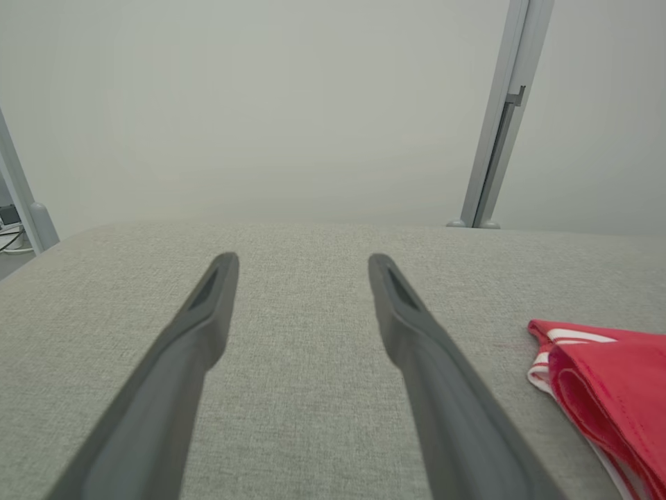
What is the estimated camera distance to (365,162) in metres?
0.687

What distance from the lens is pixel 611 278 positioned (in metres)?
0.332

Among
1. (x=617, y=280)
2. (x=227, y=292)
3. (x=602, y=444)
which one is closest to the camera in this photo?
(x=227, y=292)

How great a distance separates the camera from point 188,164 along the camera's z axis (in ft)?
2.312

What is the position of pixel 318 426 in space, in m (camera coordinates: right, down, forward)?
(-0.008, 0.101, 0.197)

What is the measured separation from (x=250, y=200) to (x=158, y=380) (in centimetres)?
70.9

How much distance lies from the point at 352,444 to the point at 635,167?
803 mm

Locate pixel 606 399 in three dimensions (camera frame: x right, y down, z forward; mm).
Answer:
(138, 76, 176)

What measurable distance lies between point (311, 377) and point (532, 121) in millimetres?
652

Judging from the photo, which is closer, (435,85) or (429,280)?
(429,280)

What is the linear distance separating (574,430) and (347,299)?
0.168 metres

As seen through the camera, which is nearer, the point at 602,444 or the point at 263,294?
the point at 602,444

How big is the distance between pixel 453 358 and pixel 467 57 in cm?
65.9

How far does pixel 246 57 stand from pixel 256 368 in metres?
0.576

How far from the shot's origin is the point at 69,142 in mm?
692

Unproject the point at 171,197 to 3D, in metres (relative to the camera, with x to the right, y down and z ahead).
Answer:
(-0.369, -0.120, 0.747)

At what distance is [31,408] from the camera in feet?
0.651

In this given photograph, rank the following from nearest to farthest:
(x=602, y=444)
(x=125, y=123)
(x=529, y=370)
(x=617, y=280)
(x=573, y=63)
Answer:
(x=602, y=444) → (x=529, y=370) → (x=617, y=280) → (x=573, y=63) → (x=125, y=123)

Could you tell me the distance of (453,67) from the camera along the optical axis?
23.37 inches

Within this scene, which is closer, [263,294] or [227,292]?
[227,292]

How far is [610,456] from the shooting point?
17.8cm

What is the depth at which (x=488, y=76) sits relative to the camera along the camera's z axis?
60.0 centimetres

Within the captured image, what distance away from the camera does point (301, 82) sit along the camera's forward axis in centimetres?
61.4
